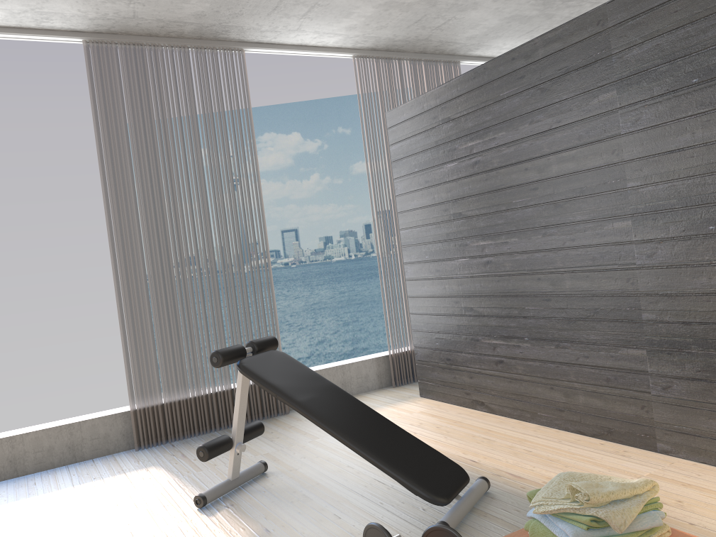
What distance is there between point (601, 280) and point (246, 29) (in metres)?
2.91

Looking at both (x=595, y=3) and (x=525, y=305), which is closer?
(x=525, y=305)

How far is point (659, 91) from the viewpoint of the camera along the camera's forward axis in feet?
9.08

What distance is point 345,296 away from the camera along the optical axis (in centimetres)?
3396

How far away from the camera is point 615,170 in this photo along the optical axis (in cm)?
301

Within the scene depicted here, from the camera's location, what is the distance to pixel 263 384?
111 inches

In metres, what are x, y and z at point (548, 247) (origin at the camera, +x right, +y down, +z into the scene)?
(1.04, -0.12, 3.44)

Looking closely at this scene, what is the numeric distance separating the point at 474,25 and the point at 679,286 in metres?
2.90

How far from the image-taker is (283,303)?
3402 centimetres

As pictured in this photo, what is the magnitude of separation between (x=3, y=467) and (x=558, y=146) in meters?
3.77

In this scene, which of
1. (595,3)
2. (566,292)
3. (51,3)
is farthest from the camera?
(595,3)

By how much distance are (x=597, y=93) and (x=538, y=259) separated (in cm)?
94

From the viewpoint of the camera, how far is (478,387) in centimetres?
411

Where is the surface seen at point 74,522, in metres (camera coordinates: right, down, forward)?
(-1.36, 1.22, 3.02)

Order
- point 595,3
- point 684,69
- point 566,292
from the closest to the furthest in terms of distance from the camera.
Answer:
point 684,69 → point 566,292 → point 595,3

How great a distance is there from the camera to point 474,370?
4119 mm

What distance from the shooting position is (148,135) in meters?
4.29

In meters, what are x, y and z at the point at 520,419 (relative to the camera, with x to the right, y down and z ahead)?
(0.98, 0.91, 3.79)

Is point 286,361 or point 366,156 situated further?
point 366,156

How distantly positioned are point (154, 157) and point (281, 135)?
30.3 m

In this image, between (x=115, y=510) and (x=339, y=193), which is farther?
(x=339, y=193)

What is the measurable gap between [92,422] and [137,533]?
5.06 feet

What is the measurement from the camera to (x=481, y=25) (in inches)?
192
